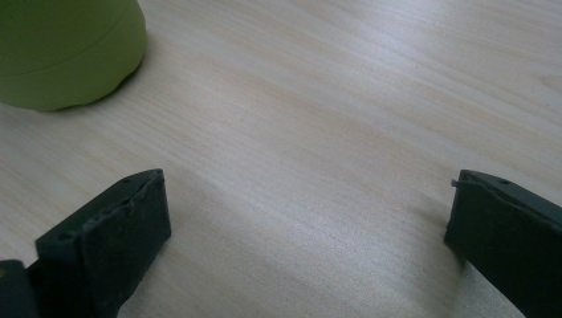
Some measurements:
So how far away from us is pixel [312, 285] in this picture in mm?
Around 90 mm.
Please tell me the depth of pixel [391, 154] as seen from the camera. In mm, please.
Around 111 mm.
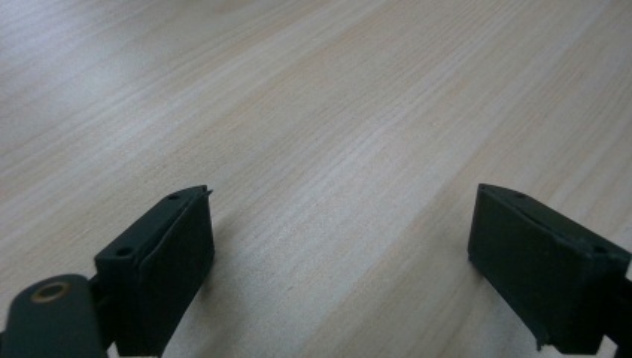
So how far away from us is pixel [491, 270] in this picture in mm?
Around 81 mm.
Please tell me the depth of pixel [595, 284] as seen from the camera. In mm, please.
Around 55 mm.
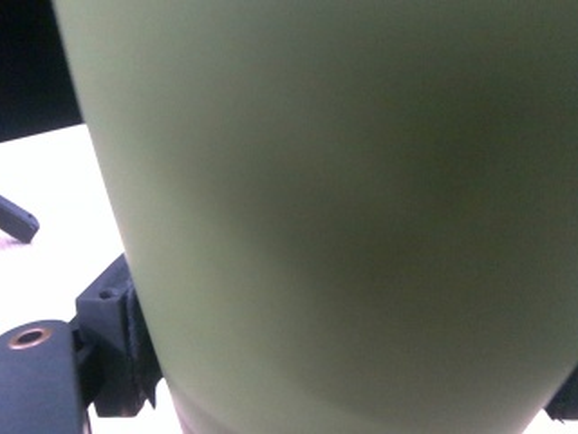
So how far away from us is pixel [38, 225] in this picture in mm?
Around 299 mm.
Please tell me the depth of pixel [73, 304] as seen from the camera. In mm, please.
Around 258 mm.
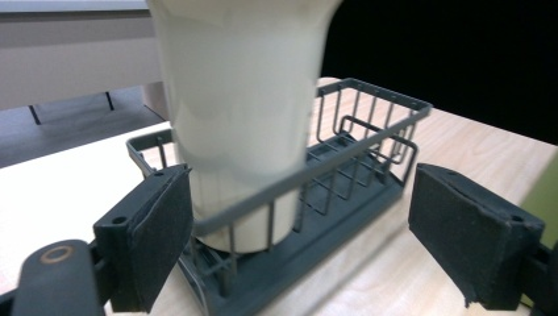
So how far away from us is pixel [98, 105] in this picture in mm?
Around 2039 mm.
Please tell me the depth of pixel [341, 219] as seen from the camera. In mm, please.
Around 248 mm.
